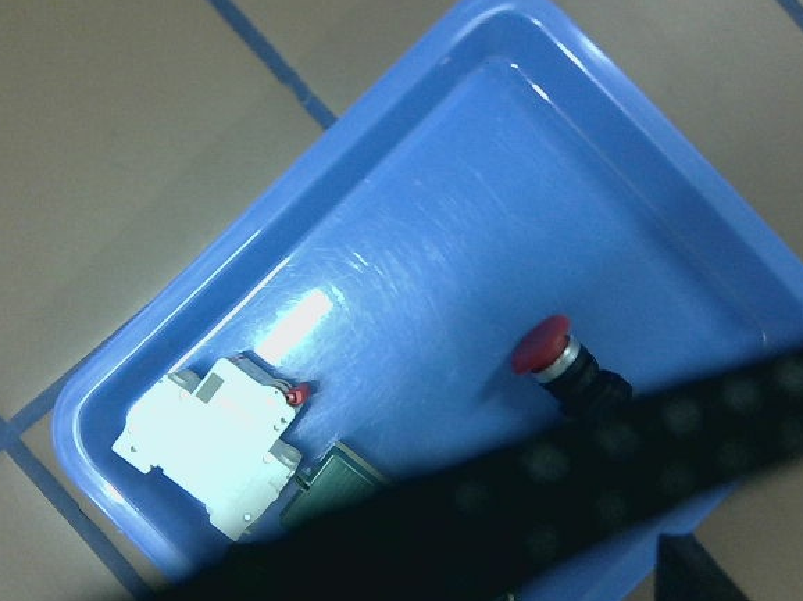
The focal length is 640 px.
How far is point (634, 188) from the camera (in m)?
0.332
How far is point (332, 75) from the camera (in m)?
0.326
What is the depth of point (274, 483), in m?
0.287
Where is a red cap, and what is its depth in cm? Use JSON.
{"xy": [543, 346], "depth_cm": 29.9}
